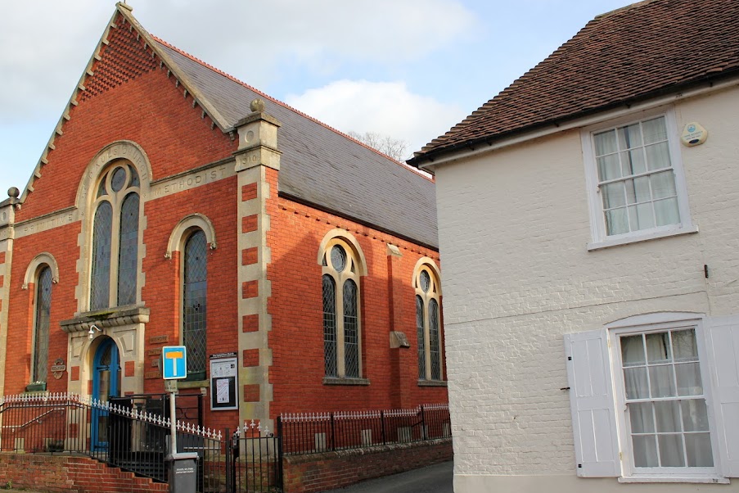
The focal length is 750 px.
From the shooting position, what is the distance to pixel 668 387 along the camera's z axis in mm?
9636

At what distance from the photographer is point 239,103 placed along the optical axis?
20.8 metres

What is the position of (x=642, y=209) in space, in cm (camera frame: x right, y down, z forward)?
(371, -51, 1026)

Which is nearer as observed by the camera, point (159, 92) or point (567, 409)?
point (567, 409)

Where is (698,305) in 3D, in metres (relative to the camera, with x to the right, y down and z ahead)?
(4.14, 0.74, 9.51)

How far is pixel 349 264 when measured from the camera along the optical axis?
1960 centimetres

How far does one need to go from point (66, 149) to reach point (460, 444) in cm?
1515

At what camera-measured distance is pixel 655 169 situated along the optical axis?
10237 mm

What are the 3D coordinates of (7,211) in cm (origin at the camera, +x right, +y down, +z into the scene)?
(-1063, -102, 2198)

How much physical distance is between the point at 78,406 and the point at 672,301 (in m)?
12.6

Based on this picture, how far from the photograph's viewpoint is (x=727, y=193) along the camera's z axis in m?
9.53

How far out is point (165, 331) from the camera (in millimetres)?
17241

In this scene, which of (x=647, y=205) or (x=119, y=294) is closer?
(x=647, y=205)

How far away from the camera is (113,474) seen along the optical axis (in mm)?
14766

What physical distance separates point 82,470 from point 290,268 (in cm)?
595

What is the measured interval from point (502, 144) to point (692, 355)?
13.3 ft

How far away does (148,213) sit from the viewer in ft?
60.5

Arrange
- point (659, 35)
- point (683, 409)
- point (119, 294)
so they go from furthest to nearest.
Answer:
point (119, 294) → point (659, 35) → point (683, 409)

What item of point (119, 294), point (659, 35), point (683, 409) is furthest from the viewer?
point (119, 294)

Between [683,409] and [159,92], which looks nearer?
[683,409]

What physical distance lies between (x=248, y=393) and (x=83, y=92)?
35.6 feet

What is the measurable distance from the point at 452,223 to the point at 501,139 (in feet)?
4.95

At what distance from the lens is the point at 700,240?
962cm
